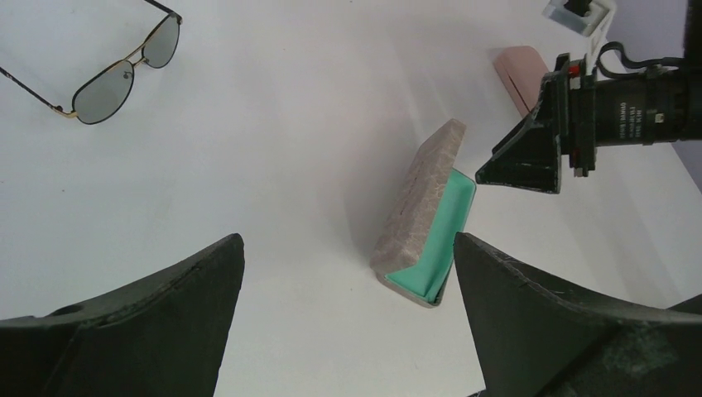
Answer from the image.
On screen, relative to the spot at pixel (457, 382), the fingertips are higher.
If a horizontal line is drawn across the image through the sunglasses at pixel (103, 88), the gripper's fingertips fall below it.
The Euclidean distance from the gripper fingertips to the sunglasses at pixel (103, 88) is 10.7 in.
